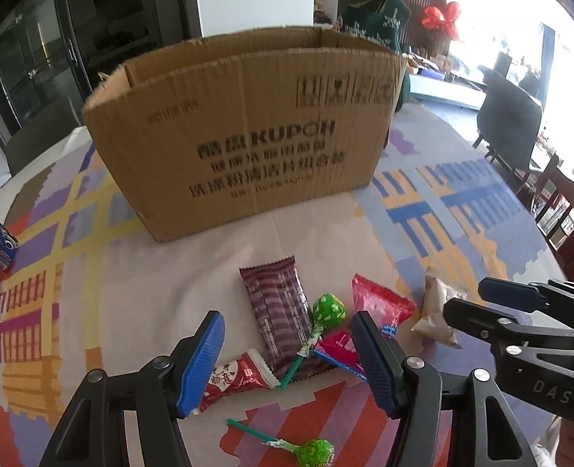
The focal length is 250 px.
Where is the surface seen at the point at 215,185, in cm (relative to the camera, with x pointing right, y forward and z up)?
(-5.6, 18.5, 3.8)

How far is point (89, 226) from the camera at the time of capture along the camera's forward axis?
9.32 inches

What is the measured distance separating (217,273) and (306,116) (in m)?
0.14

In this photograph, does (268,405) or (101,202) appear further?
(101,202)

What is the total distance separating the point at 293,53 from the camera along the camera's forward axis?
0.12 meters

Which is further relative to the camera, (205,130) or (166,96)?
(205,130)

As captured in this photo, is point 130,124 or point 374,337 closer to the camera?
point 374,337

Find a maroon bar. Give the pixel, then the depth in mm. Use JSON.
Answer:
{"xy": [277, 312], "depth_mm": 173}

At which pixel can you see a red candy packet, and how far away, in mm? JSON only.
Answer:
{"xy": [237, 379], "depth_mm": 136}

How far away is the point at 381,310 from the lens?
15.4cm

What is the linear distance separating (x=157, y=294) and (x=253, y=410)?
0.413 ft

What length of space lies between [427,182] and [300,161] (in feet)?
0.60

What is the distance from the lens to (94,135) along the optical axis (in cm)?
10.8

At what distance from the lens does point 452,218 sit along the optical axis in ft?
0.78

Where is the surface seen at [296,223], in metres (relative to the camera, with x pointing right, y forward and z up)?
(0.009, 0.230, 0.009)

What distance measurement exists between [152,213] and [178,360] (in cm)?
14.2

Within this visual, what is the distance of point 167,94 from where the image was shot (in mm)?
112

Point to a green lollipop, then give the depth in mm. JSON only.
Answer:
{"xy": [328, 310], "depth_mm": 160}

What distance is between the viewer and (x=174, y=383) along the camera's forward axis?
6.4 cm

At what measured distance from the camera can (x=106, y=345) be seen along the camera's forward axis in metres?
0.16

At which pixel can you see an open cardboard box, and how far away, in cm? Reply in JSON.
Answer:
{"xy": [247, 141], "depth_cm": 16.1}
